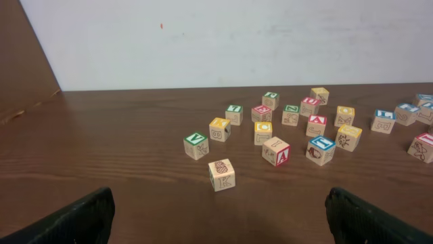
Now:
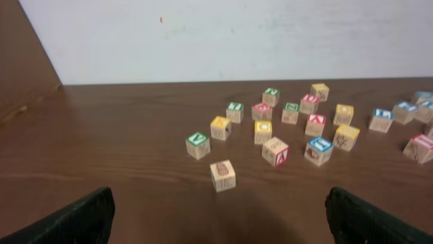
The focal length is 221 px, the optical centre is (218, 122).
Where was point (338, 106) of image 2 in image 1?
[339, 107]
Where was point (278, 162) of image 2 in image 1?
[279, 161]
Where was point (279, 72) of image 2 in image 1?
[279, 78]
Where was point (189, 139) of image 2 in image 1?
[187, 138]
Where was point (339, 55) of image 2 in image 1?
[338, 60]
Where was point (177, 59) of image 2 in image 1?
[177, 64]
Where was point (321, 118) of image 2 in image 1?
[322, 118]
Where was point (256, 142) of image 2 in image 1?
[255, 143]
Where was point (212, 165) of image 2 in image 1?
[210, 163]
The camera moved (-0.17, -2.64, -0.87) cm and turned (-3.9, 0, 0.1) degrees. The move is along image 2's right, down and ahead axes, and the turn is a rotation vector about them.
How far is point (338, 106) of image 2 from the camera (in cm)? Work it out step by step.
Match in image 1: (339, 107)
Lens distortion: small
Corrected for the turn = (339, 107) rotated by (3.9, 0, -0.1) degrees = (340, 92)
Disparity in y = 92 - 106 = -14 px
Pixels from centre = 92 - 122 = -30 px
Depth = (focal length * move down - pixels from centre * move ahead) / disparity = (221 * (-2.64) - (-30) * (-0.87)) / (-14) = (-583.44 - 26.1) / (-14) = -609.54 / (-14) = 43.5 cm
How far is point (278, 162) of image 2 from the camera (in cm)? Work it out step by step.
Match in image 1: (279, 161)
Lens distortion: small
Corrected for the turn = (279, 161) rotated by (3.9, 0, -0.1) degrees = (278, 146)
Disparity in y = 146 - 162 = -16 px
Pixels from centre = 146 - 122 = 24 px
Depth = (focal length * move down - pixels from centre * move ahead) / disparity = (221 * (-2.64) - 24 * (-0.87)) / (-16) = (-583.44 - (-20.88)) / (-16) = -562.56 / (-16) = 35.2 cm
